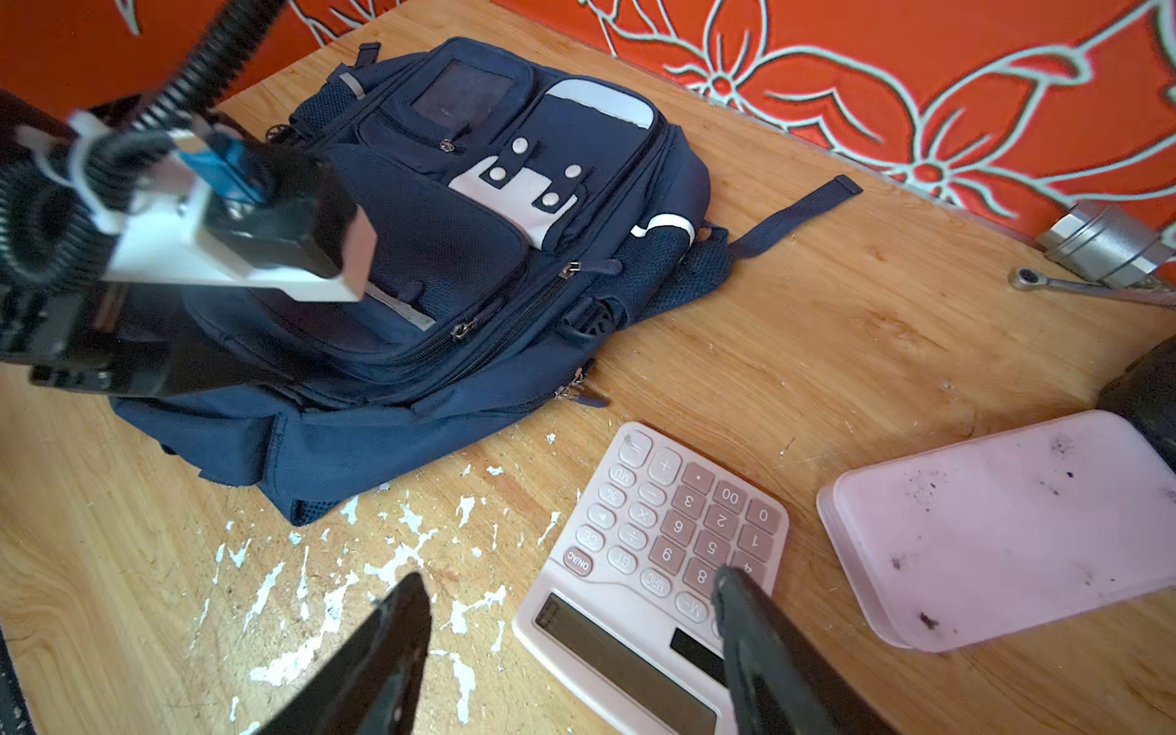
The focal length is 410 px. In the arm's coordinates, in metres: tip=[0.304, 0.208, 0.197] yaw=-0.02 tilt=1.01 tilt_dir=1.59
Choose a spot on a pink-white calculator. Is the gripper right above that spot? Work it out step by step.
Pink-white calculator: pixel (614, 621)
Where the gripper would land: (585, 605)
Gap right in the image ≈ 0.016 m
Gap up in the image ≈ -0.008 m
Image right, in the arm's axes = (cos(yaw), sin(yaw)) = (cos(-0.02), sin(-0.02)) = (1.000, -0.020)
Image up, in the arm's axes = (-sin(yaw), cos(yaw)) = (0.020, 1.000)
Move = gap right * image right + gap up * image up = 0.016 * (1.000, -0.020) + (-0.008) * (0.020, 1.000) = (0.016, -0.008) m
New position = tip + move = (0.304, 0.208) + (0.016, -0.008) = (0.320, 0.200) m
Length of the move = sqrt(0.016^2 + (-0.008)^2) = 0.018 m
Lined up (within 0.02 m)? 0.018 < 0.02, so yes
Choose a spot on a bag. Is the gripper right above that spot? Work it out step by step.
Bag: pixel (528, 185)
Where the gripper would land: (585, 605)
Gap right in the image ≈ -0.042 m
Gap up in the image ≈ 0.293 m
Image right, in the arm's axes = (cos(yaw), sin(yaw)) = (cos(-0.02), sin(-0.02)) = (1.000, -0.020)
Image up, in the arm's axes = (-sin(yaw), cos(yaw)) = (0.020, 1.000)
Move = gap right * image right + gap up * image up = -0.042 * (1.000, -0.020) + 0.293 * (0.020, 1.000) = (-0.036, 0.294) m
New position = tip + move = (0.304, 0.208) + (-0.036, 0.294) = (0.268, 0.502) m
Length of the move = sqrt((-0.036)^2 + 0.294^2) = 0.296 m
Lined up (within 0.02 m)? 0.296 >= 0.02, so no
